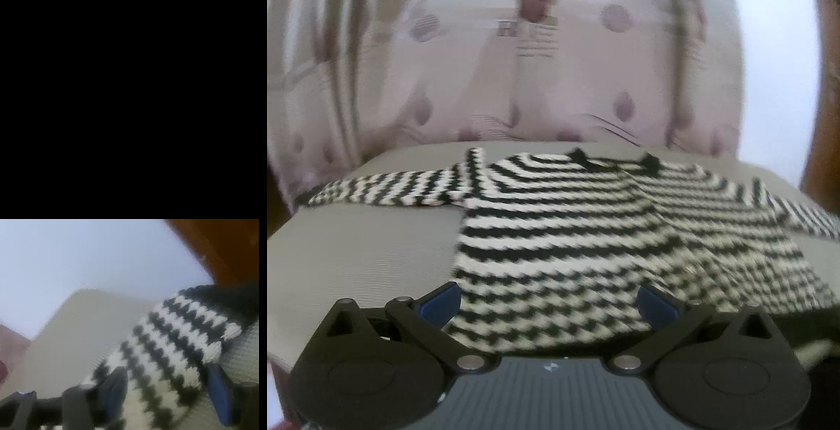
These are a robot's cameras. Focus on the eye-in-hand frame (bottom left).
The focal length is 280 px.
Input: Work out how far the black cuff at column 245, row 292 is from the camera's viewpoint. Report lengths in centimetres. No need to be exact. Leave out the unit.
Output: 19
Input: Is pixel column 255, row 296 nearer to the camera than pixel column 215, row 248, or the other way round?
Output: pixel column 255, row 296
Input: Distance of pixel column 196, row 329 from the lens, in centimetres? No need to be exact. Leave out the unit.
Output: 20
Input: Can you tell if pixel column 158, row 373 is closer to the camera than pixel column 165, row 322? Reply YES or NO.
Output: YES.
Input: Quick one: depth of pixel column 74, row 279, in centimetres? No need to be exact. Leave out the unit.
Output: 55
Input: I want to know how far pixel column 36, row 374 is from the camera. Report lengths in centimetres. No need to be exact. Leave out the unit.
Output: 44
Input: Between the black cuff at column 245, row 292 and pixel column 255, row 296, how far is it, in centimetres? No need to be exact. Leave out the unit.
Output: 1
